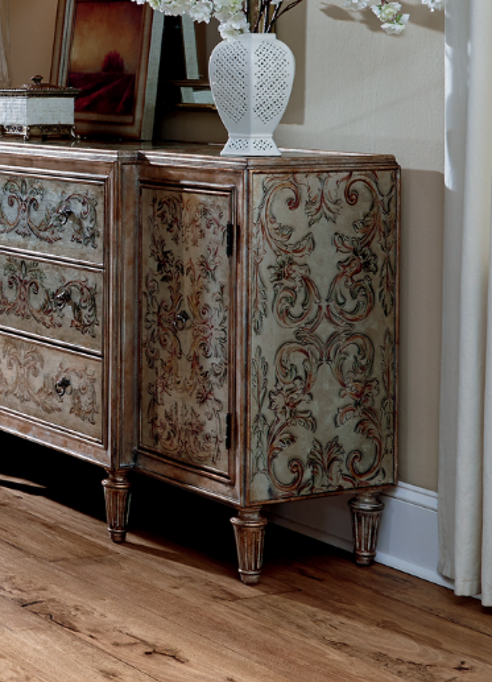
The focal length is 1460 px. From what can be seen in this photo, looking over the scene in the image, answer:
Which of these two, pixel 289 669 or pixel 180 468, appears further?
pixel 180 468

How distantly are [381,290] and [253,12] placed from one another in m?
0.76

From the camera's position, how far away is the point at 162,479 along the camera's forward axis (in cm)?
299

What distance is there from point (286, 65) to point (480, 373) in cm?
73

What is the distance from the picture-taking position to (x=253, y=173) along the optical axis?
274cm

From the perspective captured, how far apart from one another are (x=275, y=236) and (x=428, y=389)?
1.55 ft

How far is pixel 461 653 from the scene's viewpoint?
2.55 meters

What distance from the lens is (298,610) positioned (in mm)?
2761

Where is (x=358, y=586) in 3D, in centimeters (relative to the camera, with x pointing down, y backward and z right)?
(48, -293, 22)

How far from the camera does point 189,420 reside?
292 centimetres

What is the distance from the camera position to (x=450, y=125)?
2796mm

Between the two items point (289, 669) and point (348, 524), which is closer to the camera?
point (289, 669)

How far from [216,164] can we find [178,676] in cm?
96

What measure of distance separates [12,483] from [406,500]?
3.73 ft

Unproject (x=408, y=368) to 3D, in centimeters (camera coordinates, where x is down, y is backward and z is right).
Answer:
(6, -301, 33)

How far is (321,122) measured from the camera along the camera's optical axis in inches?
125

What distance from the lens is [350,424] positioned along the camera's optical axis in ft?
9.64

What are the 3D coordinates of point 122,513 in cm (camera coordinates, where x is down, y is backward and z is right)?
(37, -315, -27)

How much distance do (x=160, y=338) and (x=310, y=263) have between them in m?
0.37

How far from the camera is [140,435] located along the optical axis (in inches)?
121

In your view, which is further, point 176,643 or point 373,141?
point 373,141
